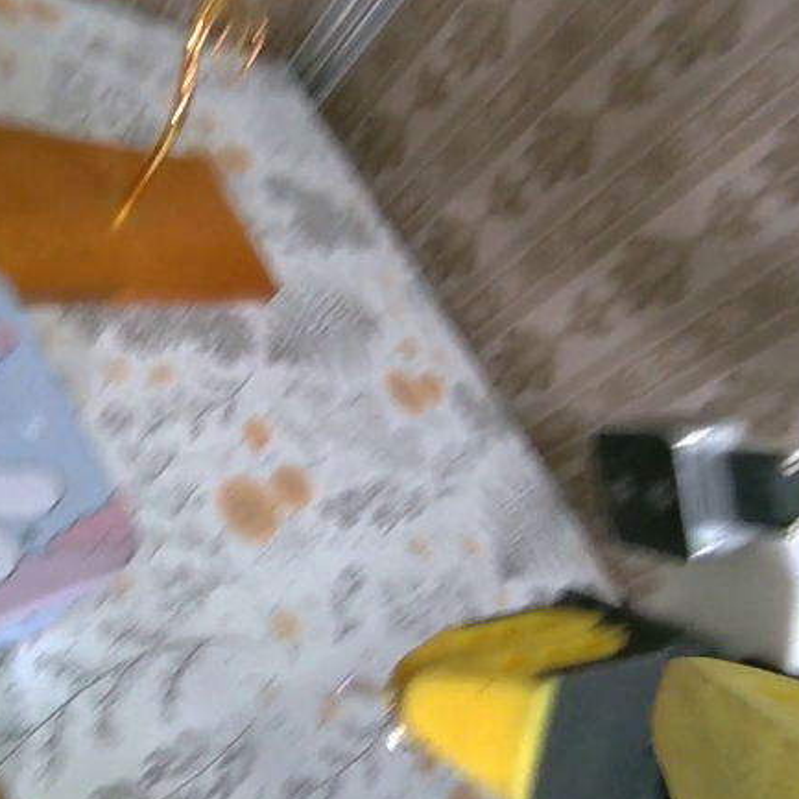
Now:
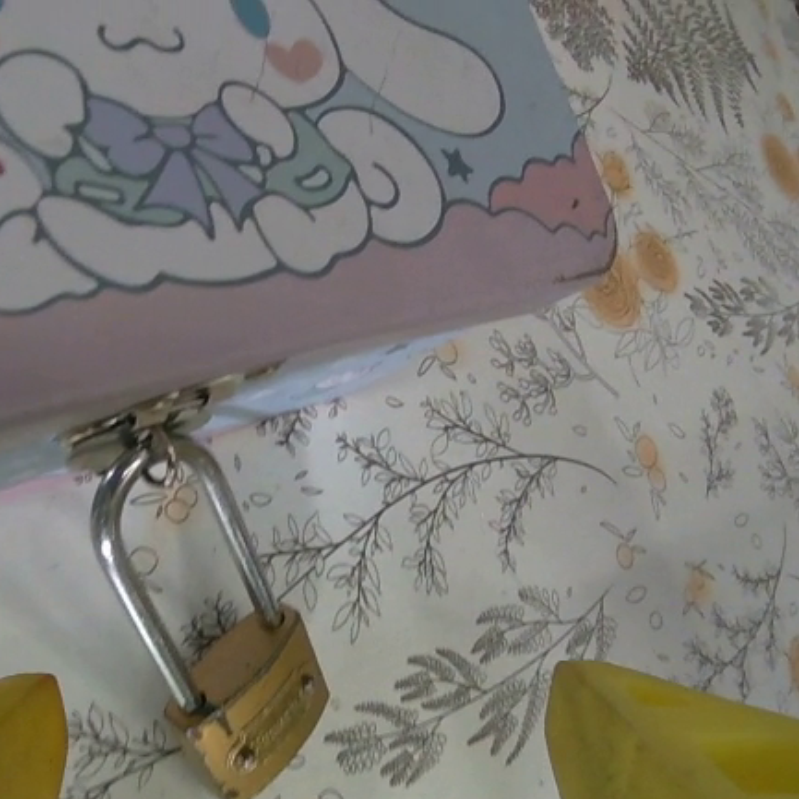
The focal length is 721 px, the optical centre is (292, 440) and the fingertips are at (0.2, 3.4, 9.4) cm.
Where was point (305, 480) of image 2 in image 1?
[13, 690]
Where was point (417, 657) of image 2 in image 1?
[97, 791]
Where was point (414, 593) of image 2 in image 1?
[95, 749]
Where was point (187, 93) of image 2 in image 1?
out of view
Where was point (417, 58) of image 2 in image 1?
[10, 483]
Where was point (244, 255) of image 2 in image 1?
out of view
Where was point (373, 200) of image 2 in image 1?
out of view
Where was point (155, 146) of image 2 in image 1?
out of view
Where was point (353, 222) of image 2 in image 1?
out of view
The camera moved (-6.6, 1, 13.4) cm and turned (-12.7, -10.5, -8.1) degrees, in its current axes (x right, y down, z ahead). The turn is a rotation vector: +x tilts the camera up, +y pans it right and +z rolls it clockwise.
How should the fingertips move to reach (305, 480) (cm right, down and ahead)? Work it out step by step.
In image 1: (13, 690)
Lens distortion: small
Without the rotation = (13, 690) rotated by (12.7, 10.5, 8.1) degrees = (147, 485)
Parallax in x = 147 - 305 = -158 px
Pixels from centre = 147 - 292 = -145 px
Depth = (focal length * move right - pixels from centre * move ahead) / parallax = (721 * (-6.6) - (-145) * 13.4) / (-158) = (-4758.6 - (-1943)) / (-158) = -2815.6 / (-158) = 17.8 cm
Right of the camera = (x - centre x) * depth / focal length = (305 - 292) * 17.8 / 721 = 0.3 cm
Down from the camera = (y - centre y) * depth / focal length = (480 - 440) * 17.8 / 721 = 1.0 cm
Offset = (right, down, depth) - fingertips = (0.3, 1.0, 17.8) - (0.2, 3.4, 9.4) = (0.1, -2.4, 8.4) cm
Would closing now pinch that exact spot? no
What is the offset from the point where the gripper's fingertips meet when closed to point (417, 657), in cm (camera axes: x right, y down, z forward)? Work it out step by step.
In image 1: (97, 791)
Lens distortion: small
Without the rotation = (97, 791) rotated by (12.7, 10.5, 8.1) degrees = (211, 583)
Parallax in x = 211 - 417 = -206 px
Pixels from centre = 211 - 292 = -81 px
Depth = (focal length * move right - pixels from centre * move ahead) / parallax = (721 * (-6.6) - (-81) * 13.4) / (-206) = (-4758.6 - (-1085.4)) / (-206) = -3673.2 / (-206) = 17.8 cm
Right of the camera = (x - centre x) * depth / focal length = (417 - 292) * 17.8 / 721 = 3.1 cm
Down from the camera = (y - centre y) * depth / focal length = (657 - 440) * 17.8 / 721 = 5.4 cm
Offset = (right, down, depth) - fingertips = (3.1, 5.4, 17.8) - (0.2, 3.4, 9.4) = (2.9, 2.0, 8.4) cm
Would closing now pinch that exact spot? no
